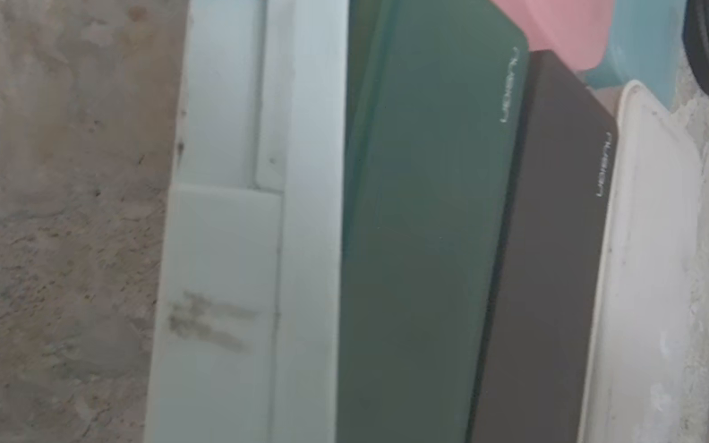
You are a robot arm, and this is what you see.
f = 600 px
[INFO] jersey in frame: 0
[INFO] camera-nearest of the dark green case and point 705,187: the dark green case
